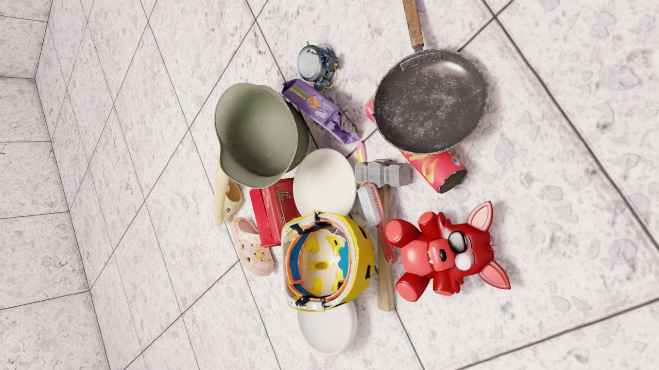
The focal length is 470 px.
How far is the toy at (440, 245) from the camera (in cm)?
84.9
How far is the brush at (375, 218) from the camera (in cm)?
95.1
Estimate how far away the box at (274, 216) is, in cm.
117.7
